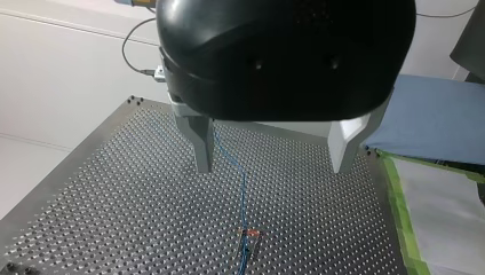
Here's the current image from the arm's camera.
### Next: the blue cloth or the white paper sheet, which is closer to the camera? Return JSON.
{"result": "white paper sheet"}

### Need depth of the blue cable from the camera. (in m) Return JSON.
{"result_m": 0.936}

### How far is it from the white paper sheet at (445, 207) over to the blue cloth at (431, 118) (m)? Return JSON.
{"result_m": 0.436}

